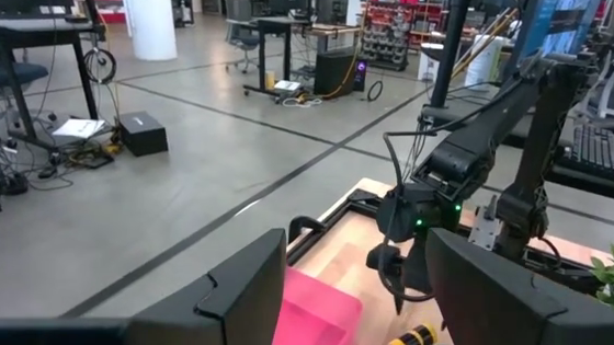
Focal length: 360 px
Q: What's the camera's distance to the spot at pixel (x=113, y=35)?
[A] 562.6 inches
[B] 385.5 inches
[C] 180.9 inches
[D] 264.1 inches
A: D
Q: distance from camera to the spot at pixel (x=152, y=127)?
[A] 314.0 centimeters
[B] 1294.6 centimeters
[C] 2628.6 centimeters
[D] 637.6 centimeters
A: A
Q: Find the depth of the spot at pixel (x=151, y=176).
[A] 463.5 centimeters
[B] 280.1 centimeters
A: B
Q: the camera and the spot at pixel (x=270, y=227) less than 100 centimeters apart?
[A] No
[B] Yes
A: A
